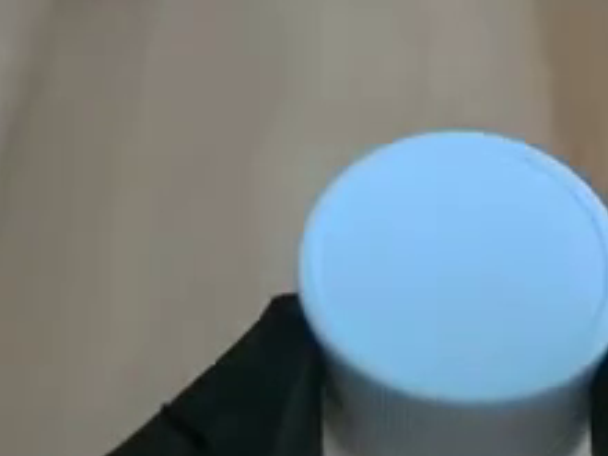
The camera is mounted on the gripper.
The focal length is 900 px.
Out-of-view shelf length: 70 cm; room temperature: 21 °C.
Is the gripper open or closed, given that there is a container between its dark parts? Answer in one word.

Open

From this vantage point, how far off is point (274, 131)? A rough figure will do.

approximately 9 inches

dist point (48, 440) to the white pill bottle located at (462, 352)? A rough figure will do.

approximately 5 inches

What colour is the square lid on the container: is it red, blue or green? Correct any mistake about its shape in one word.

Round

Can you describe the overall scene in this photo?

A container with a smooth, round, pale lid is seen close up from above at the lower right. Dark gripper parts are visible beside it, and the background is a blurry beige-brown surface with faint streaks.

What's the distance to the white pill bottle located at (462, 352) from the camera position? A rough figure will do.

approximately 3 inches

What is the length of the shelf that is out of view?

The shelf is 70 cm long.

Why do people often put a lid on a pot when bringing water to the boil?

A lid traps heat and steam, so the water boils sooner.

